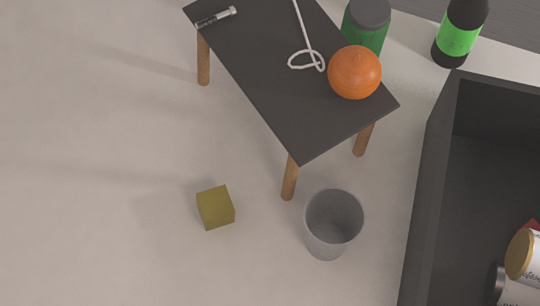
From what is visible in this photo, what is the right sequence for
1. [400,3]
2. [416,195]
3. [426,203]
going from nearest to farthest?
[426,203] → [416,195] → [400,3]

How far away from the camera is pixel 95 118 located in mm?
1453

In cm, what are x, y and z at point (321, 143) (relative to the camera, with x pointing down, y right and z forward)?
(-1.3, 6.9, 125.5)

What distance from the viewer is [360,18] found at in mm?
1384

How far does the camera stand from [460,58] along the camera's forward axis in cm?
150.3

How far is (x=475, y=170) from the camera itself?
1453 mm

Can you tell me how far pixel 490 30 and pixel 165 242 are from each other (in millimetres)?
818

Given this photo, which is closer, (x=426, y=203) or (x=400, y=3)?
(x=426, y=203)

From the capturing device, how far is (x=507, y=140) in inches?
57.34

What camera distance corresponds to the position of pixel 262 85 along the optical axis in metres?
1.29

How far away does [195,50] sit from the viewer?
151.6 cm

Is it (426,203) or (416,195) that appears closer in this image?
(426,203)

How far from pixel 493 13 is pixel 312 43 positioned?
588 mm

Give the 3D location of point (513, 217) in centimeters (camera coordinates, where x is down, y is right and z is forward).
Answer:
(9.8, 36.9, 142.4)

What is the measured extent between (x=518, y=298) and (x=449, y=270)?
0.11 metres

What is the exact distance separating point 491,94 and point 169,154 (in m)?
0.49

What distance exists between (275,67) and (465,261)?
0.41 meters

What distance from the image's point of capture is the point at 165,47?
1514 millimetres

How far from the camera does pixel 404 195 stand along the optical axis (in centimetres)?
143.1

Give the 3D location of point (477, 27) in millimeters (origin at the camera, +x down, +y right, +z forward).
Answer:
(-190, 315, 1424)

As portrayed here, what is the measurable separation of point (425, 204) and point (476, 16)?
0.31 metres

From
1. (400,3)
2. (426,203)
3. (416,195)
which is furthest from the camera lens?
(400,3)
